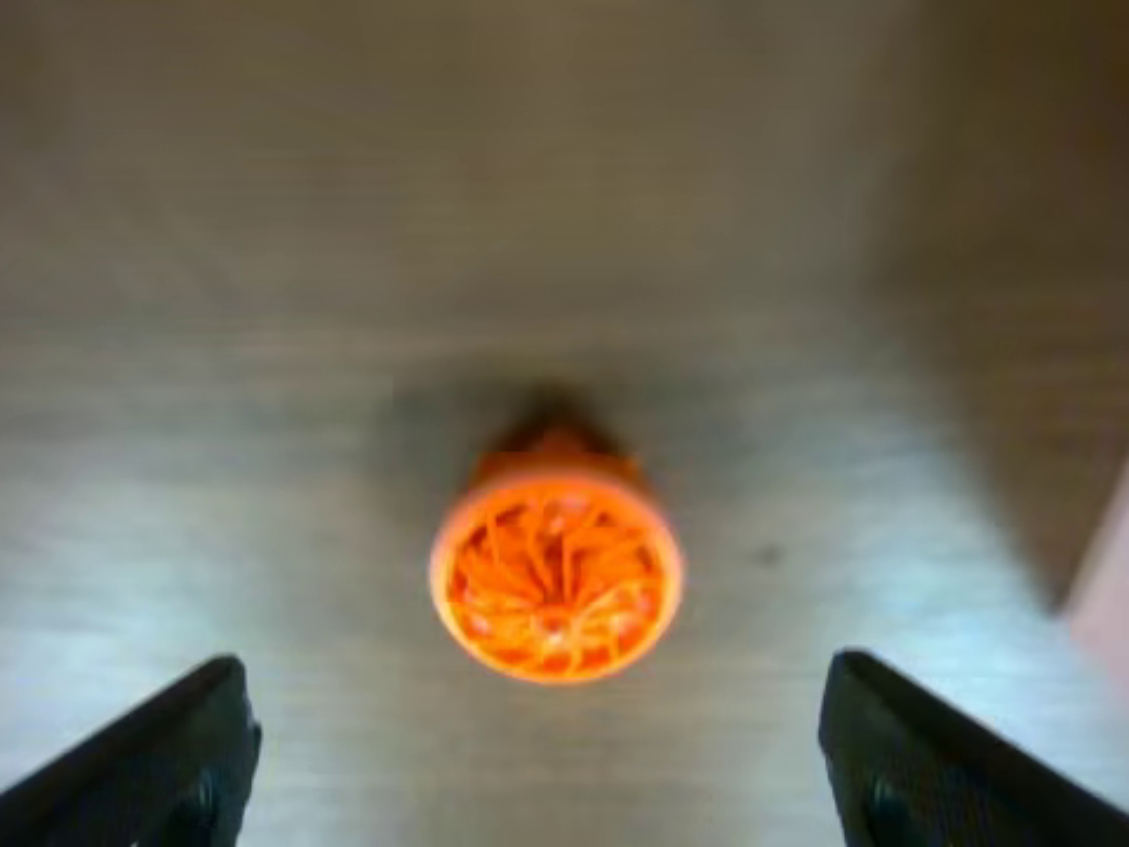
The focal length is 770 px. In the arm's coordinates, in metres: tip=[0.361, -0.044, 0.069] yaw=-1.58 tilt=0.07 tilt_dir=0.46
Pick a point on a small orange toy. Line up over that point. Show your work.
Small orange toy: at (556, 572)
Spot straight below the gripper: (551, 487)
Error right in the image ≈ 0.001 m
Error up in the image ≈ -0.017 m
Image right, in the arm's axes = (cos(yaw), sin(yaw)) = (cos(-1.58), sin(-1.58)) = (-0.009, -1.000)
Image up, in the arm's axes = (-sin(yaw), cos(yaw)) = (1.000, -0.009)
Move = error right × image right + error up × image up = 0.001 × (-0.009, -1.000) + (-0.017) × (1.000, -0.009) = (-0.017, -0.001) m
Target = tip + move = (0.361, -0.044) + (-0.017, -0.001) = (0.344, -0.045) m
Length of the move = √((-0.017)² + (-0.001)²) = 0.017 m
Lined up before moving (within 0.02 m)? 0.017 < 0.02, so yes
